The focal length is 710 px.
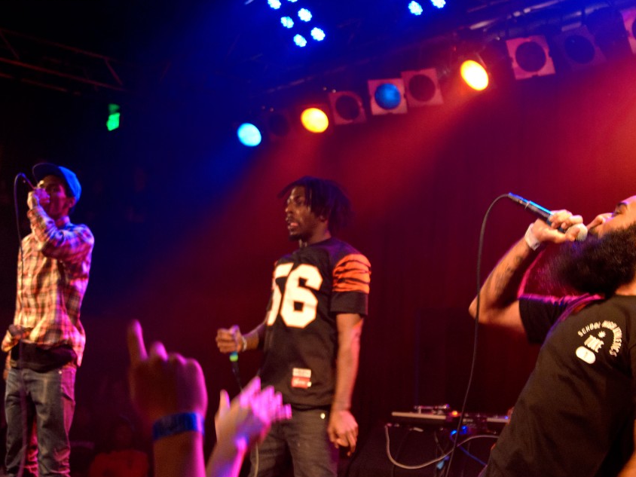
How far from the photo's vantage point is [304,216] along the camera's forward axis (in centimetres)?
400

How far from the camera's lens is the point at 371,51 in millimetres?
6723

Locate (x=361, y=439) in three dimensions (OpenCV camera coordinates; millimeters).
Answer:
(452, 2096, 7371)

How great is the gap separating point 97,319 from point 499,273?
7.08 metres

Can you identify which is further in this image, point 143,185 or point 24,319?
point 143,185

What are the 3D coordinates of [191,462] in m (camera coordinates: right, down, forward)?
(-0.21, 0.36, 1.15)

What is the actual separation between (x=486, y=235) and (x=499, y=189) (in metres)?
0.47

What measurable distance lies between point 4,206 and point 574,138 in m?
6.33

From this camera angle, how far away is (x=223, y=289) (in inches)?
343

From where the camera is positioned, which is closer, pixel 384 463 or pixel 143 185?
pixel 384 463

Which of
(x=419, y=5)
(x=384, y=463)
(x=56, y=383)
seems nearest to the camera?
(x=56, y=383)

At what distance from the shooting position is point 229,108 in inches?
328

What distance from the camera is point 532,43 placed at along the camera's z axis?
19.3 feet

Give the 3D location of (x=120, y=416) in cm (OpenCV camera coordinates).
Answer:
(-207, 187, 744)

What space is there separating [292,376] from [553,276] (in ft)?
4.97

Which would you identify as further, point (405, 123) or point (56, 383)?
point (405, 123)

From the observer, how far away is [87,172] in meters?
8.62

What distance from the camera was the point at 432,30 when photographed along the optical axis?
624 centimetres

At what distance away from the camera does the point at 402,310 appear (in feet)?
24.3

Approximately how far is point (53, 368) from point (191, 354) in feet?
14.9

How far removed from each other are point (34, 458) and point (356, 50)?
15.1 ft

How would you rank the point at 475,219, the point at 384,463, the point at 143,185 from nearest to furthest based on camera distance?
the point at 384,463 < the point at 475,219 < the point at 143,185

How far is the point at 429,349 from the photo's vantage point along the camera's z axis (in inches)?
251
